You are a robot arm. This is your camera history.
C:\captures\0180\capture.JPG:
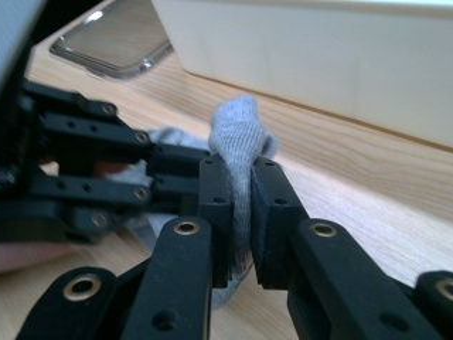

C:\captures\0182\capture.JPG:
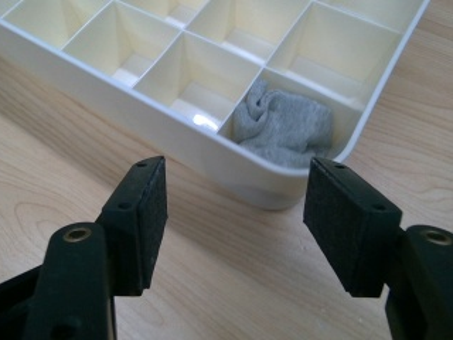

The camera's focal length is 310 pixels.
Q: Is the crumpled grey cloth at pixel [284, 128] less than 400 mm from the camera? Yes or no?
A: Yes.
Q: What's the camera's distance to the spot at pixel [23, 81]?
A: 238 mm.
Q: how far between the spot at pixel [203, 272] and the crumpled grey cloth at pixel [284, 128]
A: 97 mm.
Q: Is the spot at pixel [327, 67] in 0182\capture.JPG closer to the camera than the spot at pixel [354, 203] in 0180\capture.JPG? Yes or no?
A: No.
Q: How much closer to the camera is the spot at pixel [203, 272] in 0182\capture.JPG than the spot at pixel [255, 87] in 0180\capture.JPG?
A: 43 mm.
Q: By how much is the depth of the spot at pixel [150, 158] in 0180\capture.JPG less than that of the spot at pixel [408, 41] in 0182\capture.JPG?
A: 93 mm.
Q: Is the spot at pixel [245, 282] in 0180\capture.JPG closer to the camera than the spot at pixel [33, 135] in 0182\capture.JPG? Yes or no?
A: Yes.
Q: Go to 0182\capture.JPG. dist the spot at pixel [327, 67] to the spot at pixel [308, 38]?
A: 27 mm.
